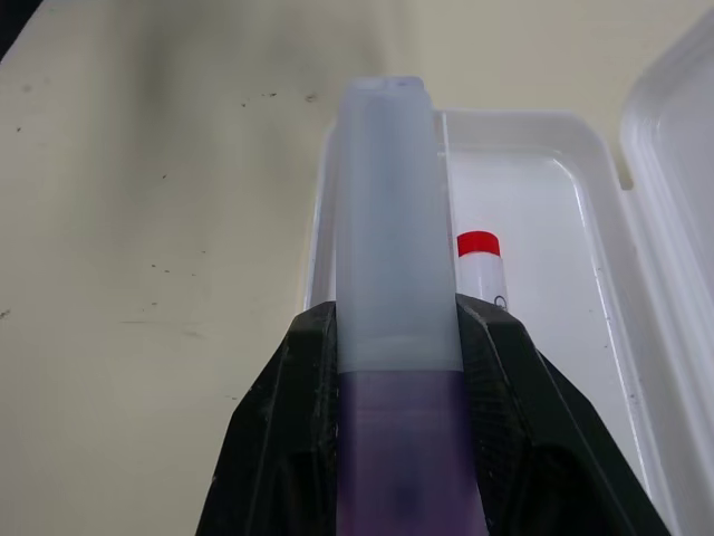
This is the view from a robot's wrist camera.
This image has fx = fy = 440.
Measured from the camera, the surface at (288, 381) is 3 inches away.
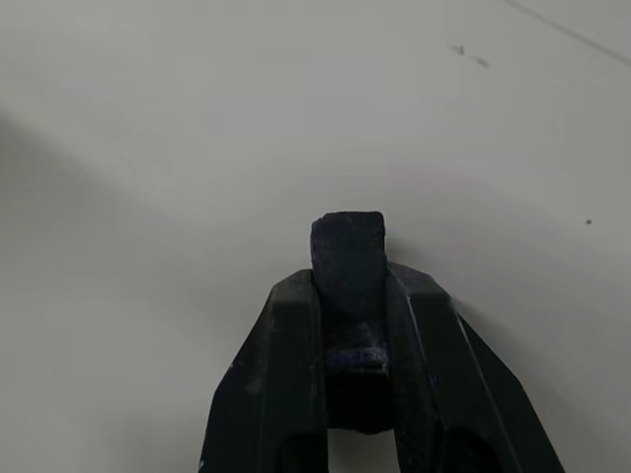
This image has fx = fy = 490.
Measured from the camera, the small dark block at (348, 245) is 4 inches away.
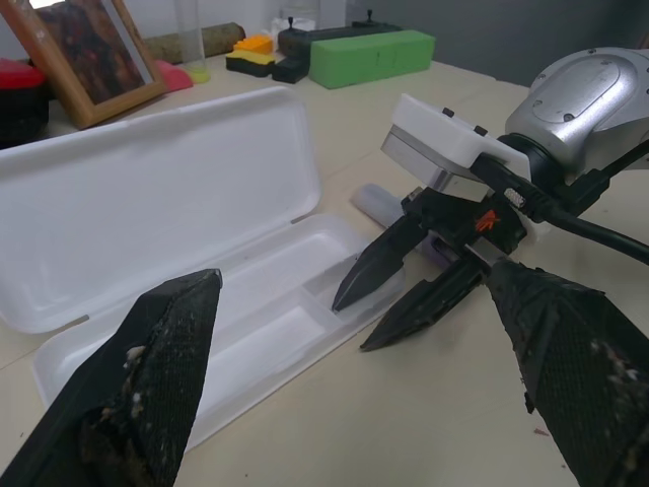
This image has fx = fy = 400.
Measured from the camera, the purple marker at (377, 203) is 13 inches away.
